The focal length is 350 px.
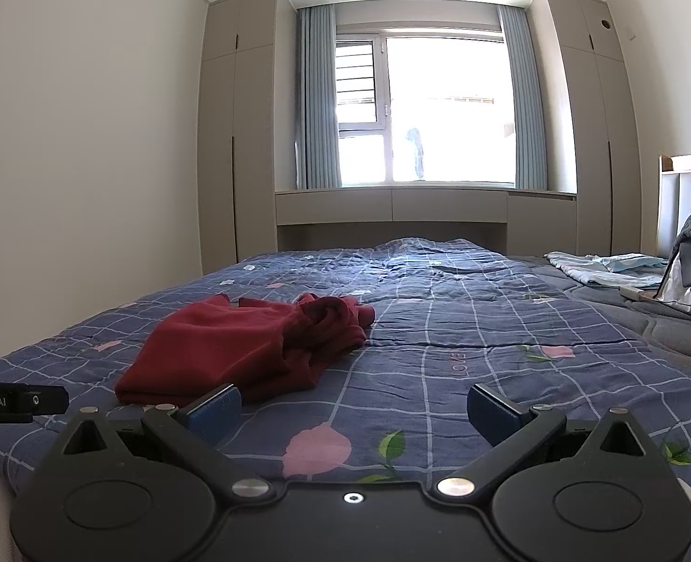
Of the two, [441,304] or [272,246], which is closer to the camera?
[441,304]

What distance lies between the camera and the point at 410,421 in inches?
9.02

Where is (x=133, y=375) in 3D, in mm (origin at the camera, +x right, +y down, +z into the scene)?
(-202, 86, 279)

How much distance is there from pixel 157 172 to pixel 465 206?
1747 millimetres

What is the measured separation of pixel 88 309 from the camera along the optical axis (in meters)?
1.232

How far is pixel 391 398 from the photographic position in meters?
0.265

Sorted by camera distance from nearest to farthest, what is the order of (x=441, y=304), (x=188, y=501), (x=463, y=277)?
1. (x=188, y=501)
2. (x=441, y=304)
3. (x=463, y=277)

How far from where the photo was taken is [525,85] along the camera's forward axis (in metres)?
2.034

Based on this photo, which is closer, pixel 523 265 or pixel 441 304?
pixel 441 304

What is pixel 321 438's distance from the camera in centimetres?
20.9

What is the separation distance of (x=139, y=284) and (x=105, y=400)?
5.121 ft

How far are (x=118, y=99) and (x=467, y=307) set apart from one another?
70.80 inches

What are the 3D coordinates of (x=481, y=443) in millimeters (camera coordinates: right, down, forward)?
(88, 104, 197)

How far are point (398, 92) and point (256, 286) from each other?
2.251 m

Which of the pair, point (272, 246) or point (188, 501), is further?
point (272, 246)

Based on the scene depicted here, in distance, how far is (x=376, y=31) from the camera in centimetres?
230.5

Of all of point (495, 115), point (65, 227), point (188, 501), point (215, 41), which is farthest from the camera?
point (495, 115)

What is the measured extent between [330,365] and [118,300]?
153.8 centimetres

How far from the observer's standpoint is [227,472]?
0.195ft

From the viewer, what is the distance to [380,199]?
1.966 metres

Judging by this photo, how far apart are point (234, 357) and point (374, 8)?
2993 millimetres

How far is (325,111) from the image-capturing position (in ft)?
7.635

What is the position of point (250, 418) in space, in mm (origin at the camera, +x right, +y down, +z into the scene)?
(-73, 103, 244)
